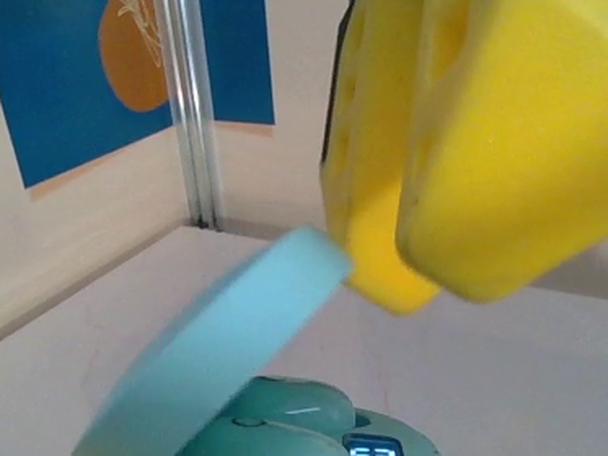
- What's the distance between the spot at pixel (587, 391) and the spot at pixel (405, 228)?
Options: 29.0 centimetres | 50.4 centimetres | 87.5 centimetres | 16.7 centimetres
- 50.4 centimetres
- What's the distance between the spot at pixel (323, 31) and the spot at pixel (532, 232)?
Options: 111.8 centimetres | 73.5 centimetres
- 73.5 centimetres
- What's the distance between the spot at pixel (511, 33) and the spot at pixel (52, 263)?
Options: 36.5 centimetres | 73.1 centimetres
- 73.1 centimetres
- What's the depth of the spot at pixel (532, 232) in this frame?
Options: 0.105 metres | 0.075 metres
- 0.075 metres
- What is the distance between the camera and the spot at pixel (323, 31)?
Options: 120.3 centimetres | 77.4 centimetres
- 77.4 centimetres
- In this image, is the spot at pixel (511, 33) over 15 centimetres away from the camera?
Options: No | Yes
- No
